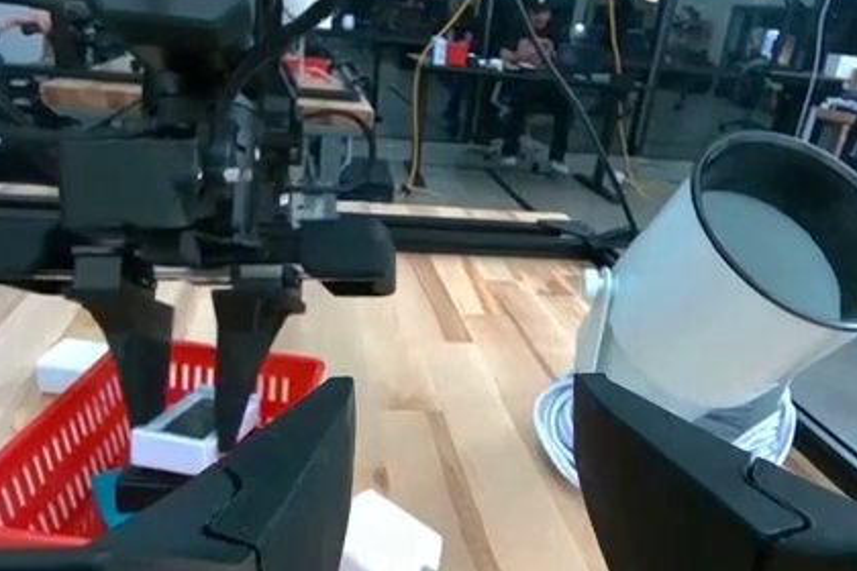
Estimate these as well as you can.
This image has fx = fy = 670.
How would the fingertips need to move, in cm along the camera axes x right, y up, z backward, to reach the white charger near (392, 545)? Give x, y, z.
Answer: (-2.0, -8.9, -17.8)
